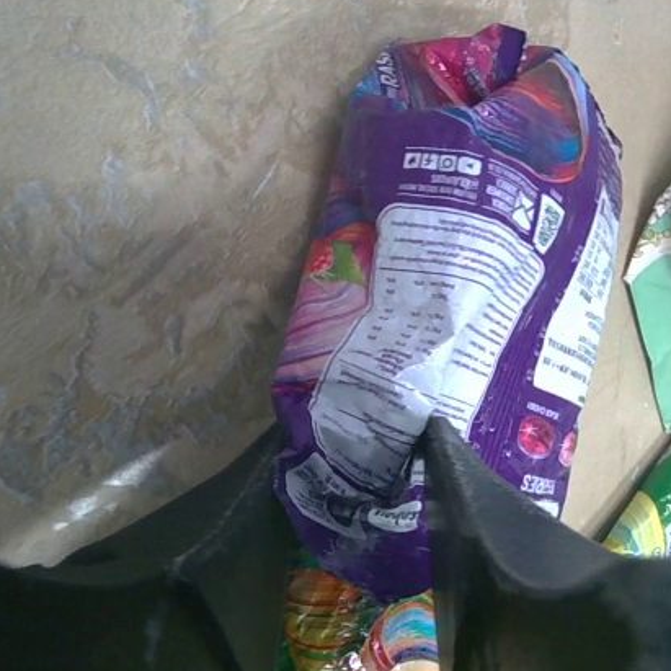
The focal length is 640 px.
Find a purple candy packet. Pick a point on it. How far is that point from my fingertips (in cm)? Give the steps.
Where the fingertips would meet: at (361, 430), depth: about 14.8 cm
Purple candy packet: at (456, 286), depth: about 12.7 cm
Ahead = object depth - fingertip depth = 12.7 - 14.8 = -2.1 cm
Right of the fingertips: about 2.0 cm
Down from the fingertips: about -3.2 cm
Straight-line distance = sqrt(ahead^2 + right^2 + down^2) = sqrt((-2.1)^2 + 2.0^2 + (-3.2)^2) = 4.3 cm
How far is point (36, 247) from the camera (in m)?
0.124
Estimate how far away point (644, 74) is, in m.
0.260
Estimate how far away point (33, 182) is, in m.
0.121
